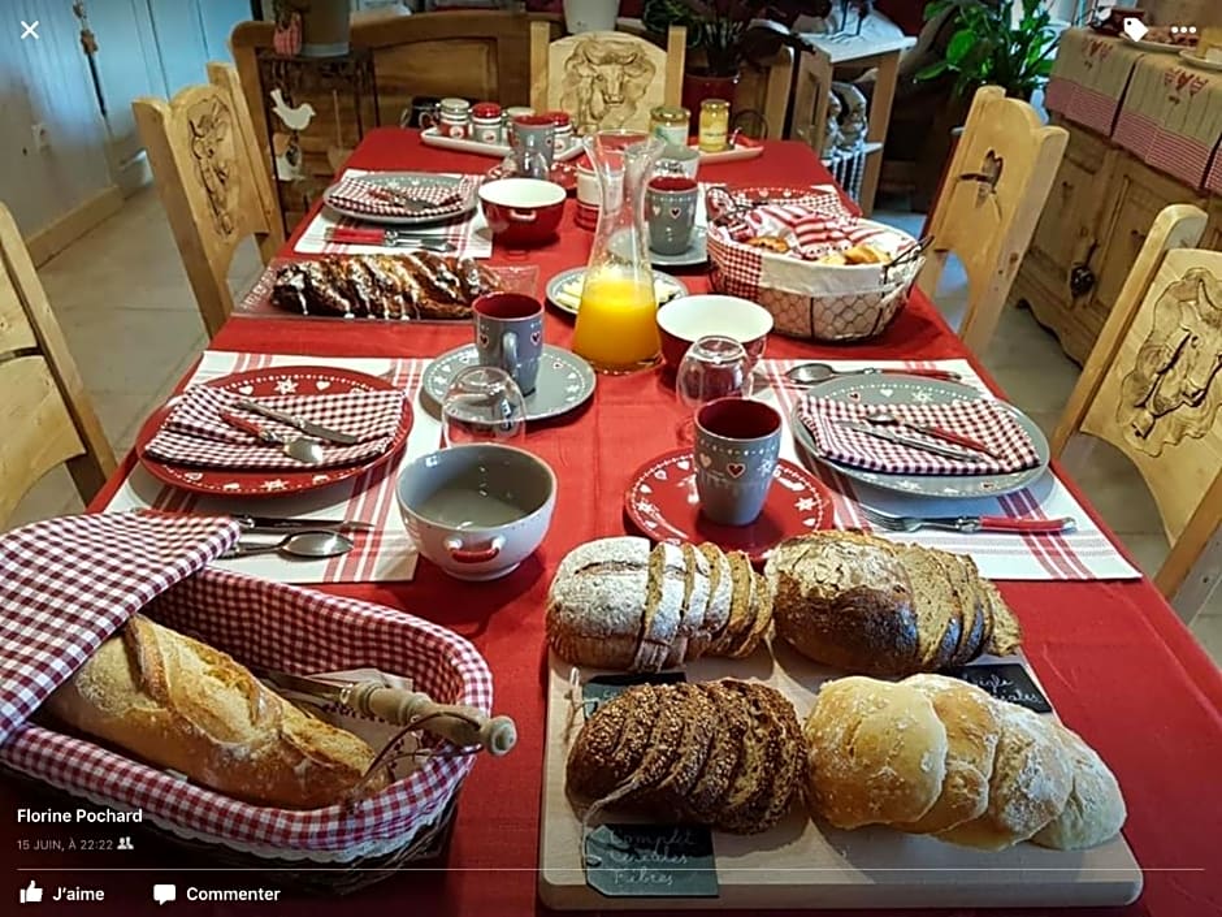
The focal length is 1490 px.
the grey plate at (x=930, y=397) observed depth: 162cm
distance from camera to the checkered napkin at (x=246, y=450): 145cm
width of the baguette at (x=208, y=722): 9cm
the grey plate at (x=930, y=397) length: 26cm
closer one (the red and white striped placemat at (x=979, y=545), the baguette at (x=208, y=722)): The baguette
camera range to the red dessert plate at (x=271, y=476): 142cm
